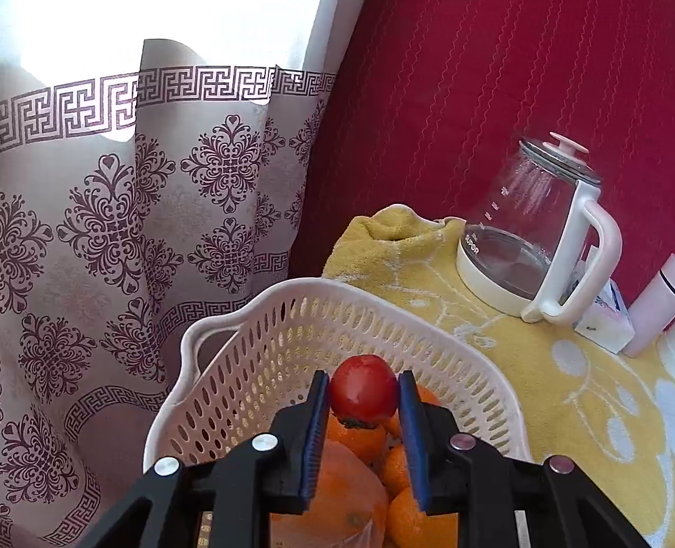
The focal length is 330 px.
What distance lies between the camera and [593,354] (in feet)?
1.003

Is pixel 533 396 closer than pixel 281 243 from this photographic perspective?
Yes

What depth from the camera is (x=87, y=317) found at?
29.7 centimetres

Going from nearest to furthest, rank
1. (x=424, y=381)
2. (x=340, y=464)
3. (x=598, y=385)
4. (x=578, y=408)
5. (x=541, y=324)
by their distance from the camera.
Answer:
(x=340, y=464), (x=424, y=381), (x=578, y=408), (x=598, y=385), (x=541, y=324)

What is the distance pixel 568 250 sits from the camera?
0.267 metres

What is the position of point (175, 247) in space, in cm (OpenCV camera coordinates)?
(-26.0, -4.6, 47.7)

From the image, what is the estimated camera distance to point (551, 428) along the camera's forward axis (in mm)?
211

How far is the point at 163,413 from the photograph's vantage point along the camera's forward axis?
0.100 meters

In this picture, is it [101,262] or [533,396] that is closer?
[533,396]

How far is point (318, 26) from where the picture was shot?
467mm

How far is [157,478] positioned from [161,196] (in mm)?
444

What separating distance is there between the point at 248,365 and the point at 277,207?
0.545 metres

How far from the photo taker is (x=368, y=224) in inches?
15.33

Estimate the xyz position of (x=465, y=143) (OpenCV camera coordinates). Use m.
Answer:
(0.296, -0.314, 0.688)

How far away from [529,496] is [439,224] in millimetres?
378

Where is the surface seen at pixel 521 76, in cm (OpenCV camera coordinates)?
(42.5, -48.8, 58.7)

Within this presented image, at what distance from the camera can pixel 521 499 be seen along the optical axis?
53mm

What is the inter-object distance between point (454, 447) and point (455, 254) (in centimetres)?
35.4

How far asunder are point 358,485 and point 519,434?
0.092 meters

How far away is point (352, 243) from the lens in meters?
0.358

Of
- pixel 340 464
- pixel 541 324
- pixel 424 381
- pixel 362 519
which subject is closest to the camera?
pixel 362 519

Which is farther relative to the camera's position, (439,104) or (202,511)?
(439,104)

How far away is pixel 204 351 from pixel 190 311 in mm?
467
